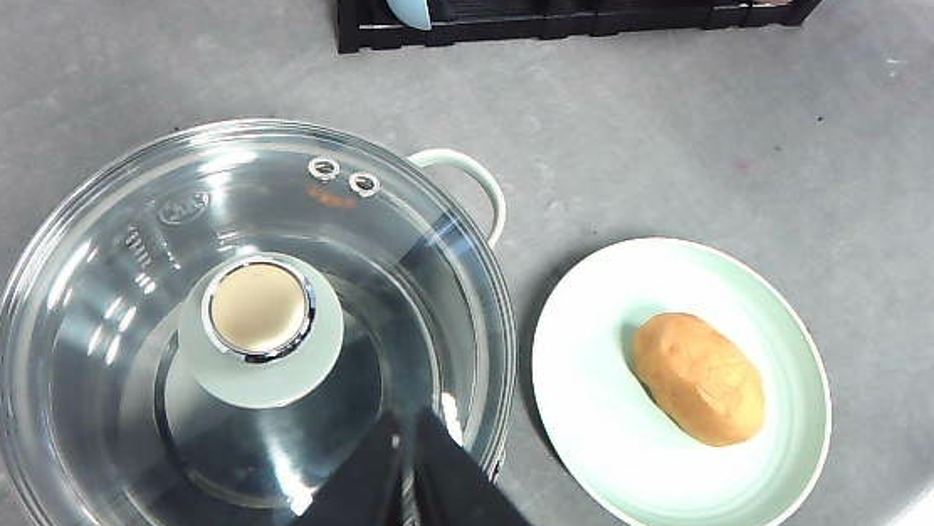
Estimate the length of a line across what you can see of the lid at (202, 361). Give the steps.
Real size ≈ 24.4 cm
Edges: (4, 457), (477, 231)
Size in the image = √((477 - 4)² + (457 - 231)²) = 524 px
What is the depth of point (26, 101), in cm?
55.7
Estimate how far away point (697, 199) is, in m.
0.59
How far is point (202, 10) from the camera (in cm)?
60.8
